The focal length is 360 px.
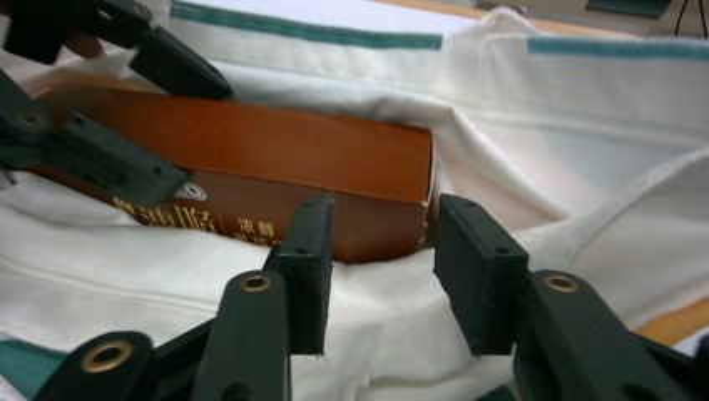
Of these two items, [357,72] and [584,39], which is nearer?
[584,39]

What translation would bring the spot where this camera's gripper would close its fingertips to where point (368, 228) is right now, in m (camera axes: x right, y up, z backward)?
(-0.004, -0.003, -0.018)

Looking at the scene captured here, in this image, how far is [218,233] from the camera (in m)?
0.158

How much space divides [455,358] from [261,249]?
0.283 ft

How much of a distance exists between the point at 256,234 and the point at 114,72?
0.118m

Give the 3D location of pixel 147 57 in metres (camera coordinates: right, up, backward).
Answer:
(-0.094, 0.065, -0.166)

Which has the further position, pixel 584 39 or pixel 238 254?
pixel 238 254

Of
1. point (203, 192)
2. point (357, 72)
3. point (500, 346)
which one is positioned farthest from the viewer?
point (357, 72)

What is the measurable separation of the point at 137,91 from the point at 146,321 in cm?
11.5

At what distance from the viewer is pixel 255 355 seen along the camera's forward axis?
50 millimetres

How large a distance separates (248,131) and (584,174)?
0.135 m

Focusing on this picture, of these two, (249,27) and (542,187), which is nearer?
(542,187)

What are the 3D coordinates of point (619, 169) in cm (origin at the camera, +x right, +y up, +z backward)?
(9.2, 1.1, -12.5)

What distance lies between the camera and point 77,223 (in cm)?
16.5

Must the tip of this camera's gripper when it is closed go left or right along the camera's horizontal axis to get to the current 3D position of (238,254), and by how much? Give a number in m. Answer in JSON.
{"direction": "left", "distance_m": 0.056}

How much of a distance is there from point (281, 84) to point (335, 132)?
47 millimetres

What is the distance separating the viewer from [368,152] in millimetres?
145

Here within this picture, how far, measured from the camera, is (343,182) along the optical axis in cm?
12.4

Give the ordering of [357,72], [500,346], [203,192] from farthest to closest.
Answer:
[357,72], [203,192], [500,346]

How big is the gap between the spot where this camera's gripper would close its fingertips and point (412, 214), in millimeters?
16

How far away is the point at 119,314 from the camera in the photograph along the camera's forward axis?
0.133 meters

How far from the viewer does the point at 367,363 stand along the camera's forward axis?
11.1 centimetres

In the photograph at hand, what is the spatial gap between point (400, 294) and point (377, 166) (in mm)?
48

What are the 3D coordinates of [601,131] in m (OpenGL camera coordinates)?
(0.085, 0.024, -0.124)

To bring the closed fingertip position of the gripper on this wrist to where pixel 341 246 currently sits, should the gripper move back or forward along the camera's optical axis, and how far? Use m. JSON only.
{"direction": "forward", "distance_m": 0.028}

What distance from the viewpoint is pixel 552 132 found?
141 millimetres

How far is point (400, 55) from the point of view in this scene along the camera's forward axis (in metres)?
0.176
